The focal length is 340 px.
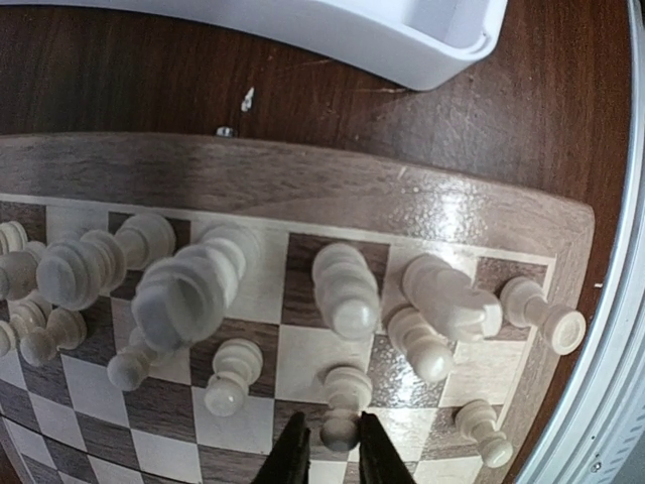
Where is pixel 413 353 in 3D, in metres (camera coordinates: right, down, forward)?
(0.022, 0.027, 0.086)

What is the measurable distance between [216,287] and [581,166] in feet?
0.516

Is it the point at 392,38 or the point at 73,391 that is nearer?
the point at 392,38

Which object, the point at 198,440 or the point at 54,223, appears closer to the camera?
the point at 54,223

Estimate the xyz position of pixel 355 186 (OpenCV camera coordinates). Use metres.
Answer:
(0.007, -0.019, 0.098)

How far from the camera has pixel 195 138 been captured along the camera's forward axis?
0.302 ft

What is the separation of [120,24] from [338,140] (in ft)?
0.353

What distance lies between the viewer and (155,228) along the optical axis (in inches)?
3.57

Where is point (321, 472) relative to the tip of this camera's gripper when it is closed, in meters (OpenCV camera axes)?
(-0.005, 0.038, 0.027)

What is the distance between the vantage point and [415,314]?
0.327 feet

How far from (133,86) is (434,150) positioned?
0.121 m

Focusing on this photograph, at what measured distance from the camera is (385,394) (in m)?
0.113

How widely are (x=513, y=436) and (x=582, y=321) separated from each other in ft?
0.257

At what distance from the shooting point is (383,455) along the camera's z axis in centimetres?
6.8

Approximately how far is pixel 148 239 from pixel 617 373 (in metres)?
0.251

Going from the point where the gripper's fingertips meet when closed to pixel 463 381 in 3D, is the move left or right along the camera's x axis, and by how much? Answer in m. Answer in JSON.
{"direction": "right", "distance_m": 0.048}

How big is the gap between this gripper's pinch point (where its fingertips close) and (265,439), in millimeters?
39

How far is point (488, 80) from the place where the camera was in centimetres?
11.5

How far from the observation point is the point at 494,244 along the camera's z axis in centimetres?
10.3

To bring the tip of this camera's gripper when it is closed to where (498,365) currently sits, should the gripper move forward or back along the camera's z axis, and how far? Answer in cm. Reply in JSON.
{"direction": "forward", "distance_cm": 2.0}

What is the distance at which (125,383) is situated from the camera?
7.9cm

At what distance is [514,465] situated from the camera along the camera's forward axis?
161 millimetres

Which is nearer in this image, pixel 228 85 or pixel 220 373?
pixel 220 373

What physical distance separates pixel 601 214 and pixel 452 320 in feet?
0.413

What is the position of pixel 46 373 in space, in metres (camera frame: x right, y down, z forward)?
(-0.125, 0.053, 0.106)
